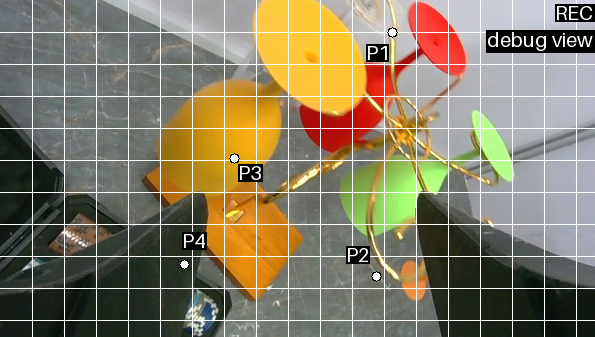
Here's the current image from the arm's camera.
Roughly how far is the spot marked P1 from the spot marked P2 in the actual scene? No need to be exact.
49 cm
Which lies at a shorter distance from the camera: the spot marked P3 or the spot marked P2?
the spot marked P3
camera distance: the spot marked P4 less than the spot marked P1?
yep
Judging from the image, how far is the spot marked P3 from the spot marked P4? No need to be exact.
15 cm
